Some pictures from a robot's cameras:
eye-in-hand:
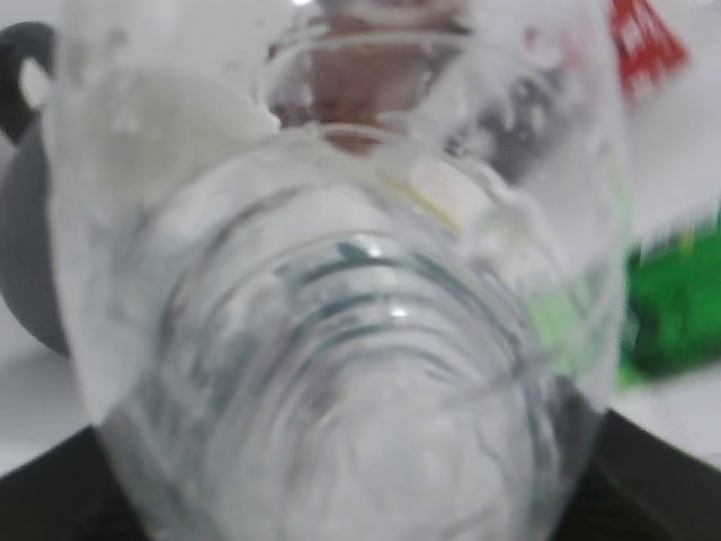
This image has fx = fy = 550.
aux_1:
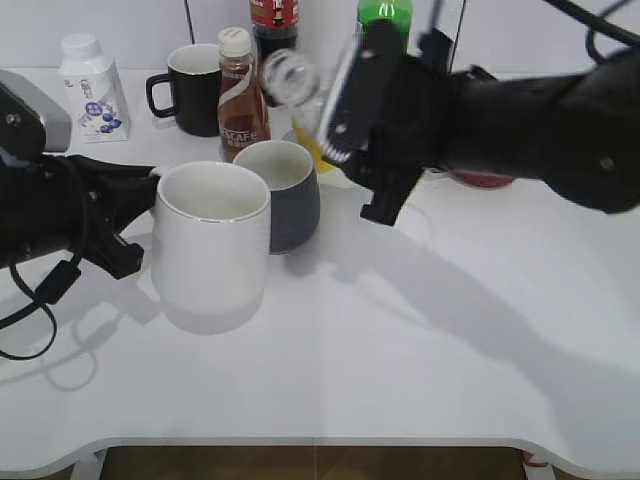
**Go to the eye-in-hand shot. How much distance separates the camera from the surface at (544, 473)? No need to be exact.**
The camera is separated from the surface at (544, 473) by 7 centimeters.

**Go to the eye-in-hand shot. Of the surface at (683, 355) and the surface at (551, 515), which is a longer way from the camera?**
When the surface at (683, 355) and the surface at (551, 515) are compared by camera distance, the farther is the surface at (683, 355).

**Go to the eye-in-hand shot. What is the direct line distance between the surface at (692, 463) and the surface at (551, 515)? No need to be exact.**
Measured in 3D, the distance from the surface at (692, 463) to the surface at (551, 515) is 2 centimeters.

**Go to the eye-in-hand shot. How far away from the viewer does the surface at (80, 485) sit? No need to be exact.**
The surface at (80, 485) appears at a camera distance of 7 centimeters.

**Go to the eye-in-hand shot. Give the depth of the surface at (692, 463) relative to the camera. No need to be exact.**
The depth of the surface at (692, 463) is 7 centimeters.

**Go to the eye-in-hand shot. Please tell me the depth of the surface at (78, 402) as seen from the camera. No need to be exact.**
The estimated depth of the surface at (78, 402) from the camera is 18 centimeters.

